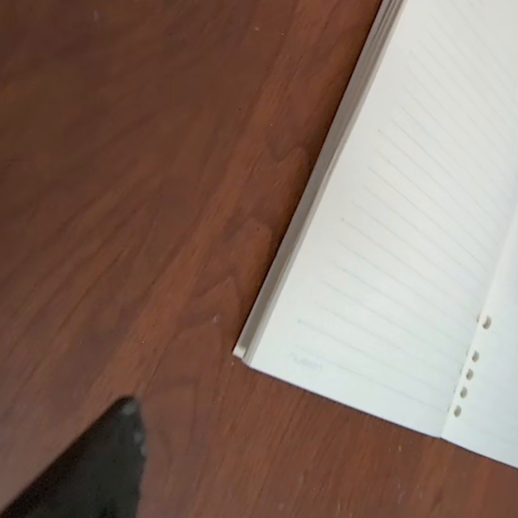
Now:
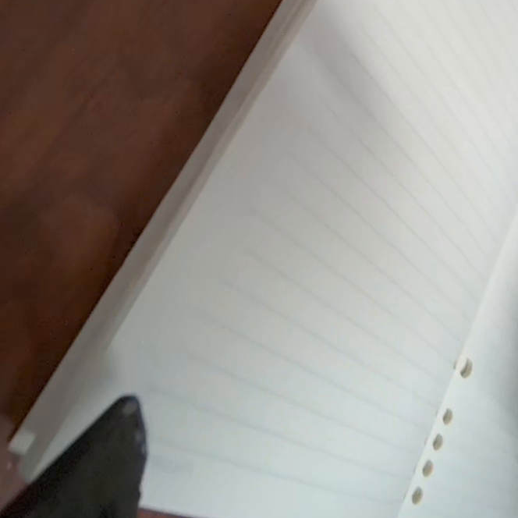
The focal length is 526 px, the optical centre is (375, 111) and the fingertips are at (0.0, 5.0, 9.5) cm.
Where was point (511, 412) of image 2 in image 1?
out of view
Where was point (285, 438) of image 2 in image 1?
[373, 357]
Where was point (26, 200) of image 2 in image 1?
[230, 225]
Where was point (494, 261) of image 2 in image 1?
[502, 244]
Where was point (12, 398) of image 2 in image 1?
[232, 328]
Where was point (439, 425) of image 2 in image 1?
[470, 362]
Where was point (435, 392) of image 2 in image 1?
[464, 337]
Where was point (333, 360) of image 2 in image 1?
[398, 311]
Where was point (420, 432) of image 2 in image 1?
[456, 365]
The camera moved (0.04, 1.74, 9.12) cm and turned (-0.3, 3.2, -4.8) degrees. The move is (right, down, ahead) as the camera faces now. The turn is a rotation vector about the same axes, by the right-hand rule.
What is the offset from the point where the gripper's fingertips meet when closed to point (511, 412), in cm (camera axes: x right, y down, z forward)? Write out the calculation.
Match in image 1: out of view, so can't triangulate
Estimated depth ≈ 26.8 cm
Right of the camera ≈ 6.9 cm
Down from the camera ≈ 14.4 cm
From the fingertips = (right, down, depth) - fingertips = (6.9, 14.4, 26.8) - (0.0, 5.0, 9.5) = (6.9, 9.4, 17.3) cm
Between the fingers? no
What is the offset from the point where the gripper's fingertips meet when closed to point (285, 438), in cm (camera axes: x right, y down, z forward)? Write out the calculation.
Match in image 1: (373, 357)
Lens distortion: small
With the camera's turn undone = (373, 357) rotated by (0.3, -3.2, 4.8) degrees = (323, 352)
Parallax in y = 352 - 438 = -86 px
Pixels from centre = 352 - 111 = 241 px
Depth = (focal length · move down - pixels from centre · move ahead) / parallax = (526 · 1.74 - 241 · 9.12) / (-86) = (915.24 - 2197.92) / (-86) = -1282.68 / (-86) = 14.9 cm
Right of the camera ≈ -2.5 cm
Down from the camera ≈ 8.7 cm
From the fingertips = (right, down, depth) - fingertips = (-2.5, 8.7, 14.9) - (0.0, 5.0, 9.5) = (-2.5, 3.7, 5.4) cm
Between the fingers? no
